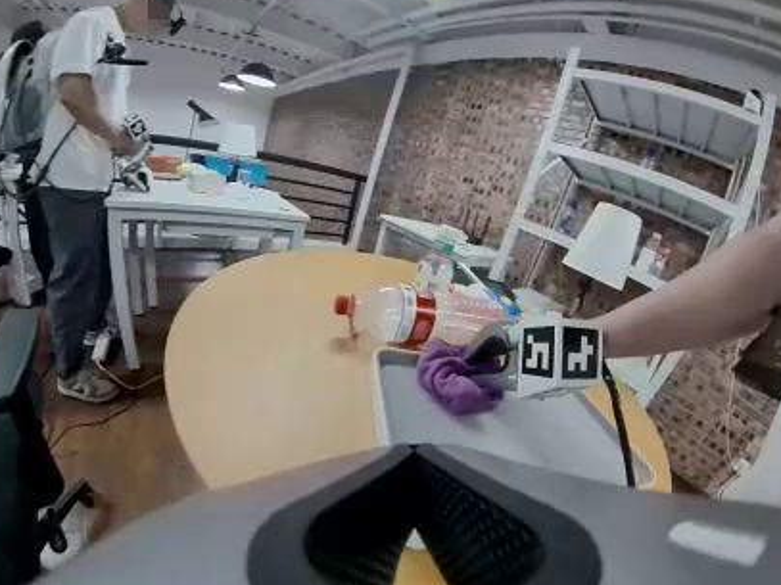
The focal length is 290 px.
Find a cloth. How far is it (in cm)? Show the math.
Position in the image: (446, 374)
Opposite edges: (421, 359), (495, 404)
Size in pixels = sqrt((495 - 421)^2 + (404 - 359)^2) = 87 px
True size: about 12.0 cm
Depth = focal length * true size / size in pixels = 290 * 12.0 / 87 = 40.0 cm
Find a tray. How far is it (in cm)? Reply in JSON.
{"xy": [561, 432], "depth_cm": 37.6}
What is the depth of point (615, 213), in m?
0.549
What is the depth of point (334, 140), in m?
3.514
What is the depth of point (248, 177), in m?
1.375
